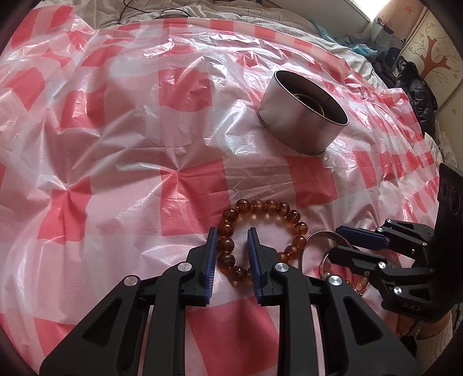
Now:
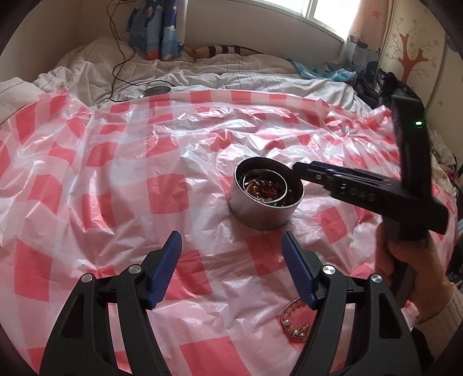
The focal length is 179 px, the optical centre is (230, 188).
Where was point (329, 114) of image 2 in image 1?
[349, 76]
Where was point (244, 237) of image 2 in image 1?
[280, 154]
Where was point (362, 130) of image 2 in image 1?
[378, 102]
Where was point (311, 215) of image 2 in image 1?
[347, 151]
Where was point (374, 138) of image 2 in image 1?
[390, 113]
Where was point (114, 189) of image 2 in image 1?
[112, 81]
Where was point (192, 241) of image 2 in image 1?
[213, 147]
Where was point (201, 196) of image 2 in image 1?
[228, 97]
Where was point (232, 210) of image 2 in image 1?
[263, 122]
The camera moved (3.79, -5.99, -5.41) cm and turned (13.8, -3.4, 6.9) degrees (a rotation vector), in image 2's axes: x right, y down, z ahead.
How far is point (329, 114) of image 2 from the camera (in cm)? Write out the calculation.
Match in image 1: (349, 76)
Lens distortion: too large to triangulate
Depth by eye ≈ 55.2 cm
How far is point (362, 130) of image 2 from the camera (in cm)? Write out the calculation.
Match in image 1: (378, 102)
Lens distortion: too large to triangulate
Depth by eye ≈ 55.5 cm
